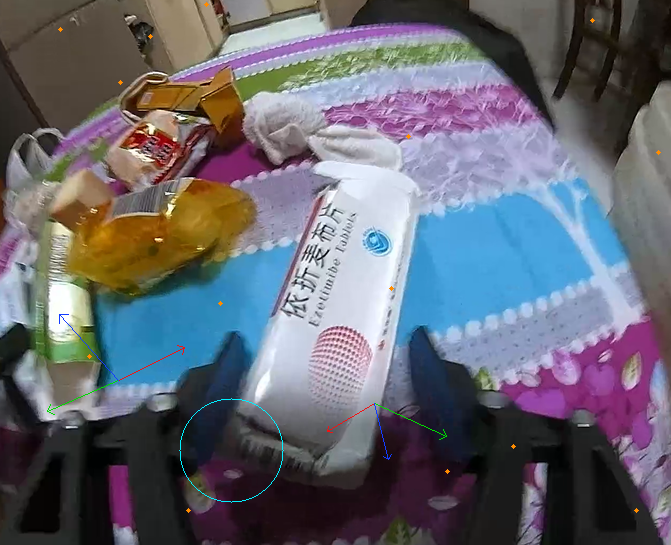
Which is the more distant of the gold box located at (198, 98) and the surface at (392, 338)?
the gold box located at (198, 98)
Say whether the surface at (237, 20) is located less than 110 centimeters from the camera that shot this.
no
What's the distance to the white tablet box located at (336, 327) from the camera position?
~11.1 centimeters
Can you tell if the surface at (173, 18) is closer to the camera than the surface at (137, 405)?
no
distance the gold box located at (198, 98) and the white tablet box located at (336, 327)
~17.6 centimeters
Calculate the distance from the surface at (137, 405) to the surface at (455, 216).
~18.0 centimeters
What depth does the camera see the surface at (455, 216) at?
~15.2 centimeters
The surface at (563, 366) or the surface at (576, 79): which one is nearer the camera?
the surface at (563, 366)
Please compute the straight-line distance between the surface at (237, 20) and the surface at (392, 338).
~322.3 centimeters
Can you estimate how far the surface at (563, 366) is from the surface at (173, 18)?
~205.2 centimeters
